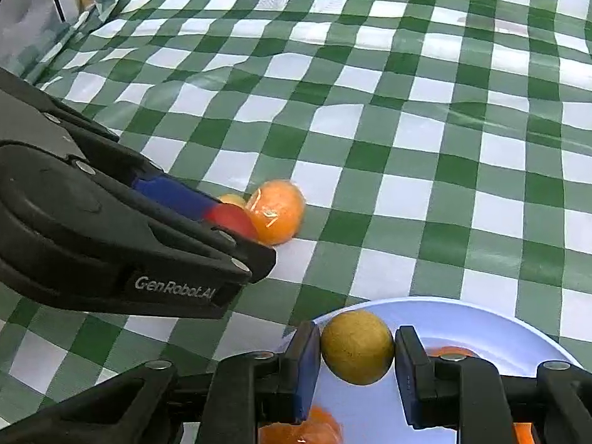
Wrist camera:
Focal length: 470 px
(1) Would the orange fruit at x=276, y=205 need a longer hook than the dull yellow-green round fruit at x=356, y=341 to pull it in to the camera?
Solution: Yes.
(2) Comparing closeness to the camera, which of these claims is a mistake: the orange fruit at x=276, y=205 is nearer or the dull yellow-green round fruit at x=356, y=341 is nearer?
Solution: The orange fruit is nearer.
